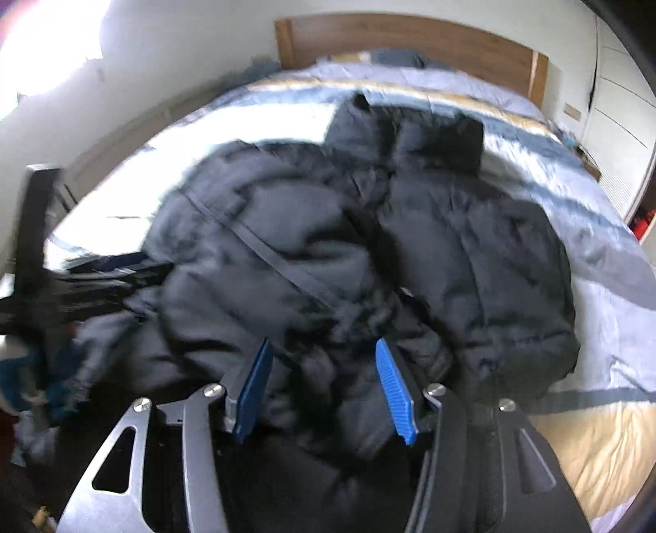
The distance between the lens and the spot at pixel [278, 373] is 11.6 cm.
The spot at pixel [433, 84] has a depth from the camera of 92.3 cm.
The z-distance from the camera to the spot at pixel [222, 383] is 8.0 cm.
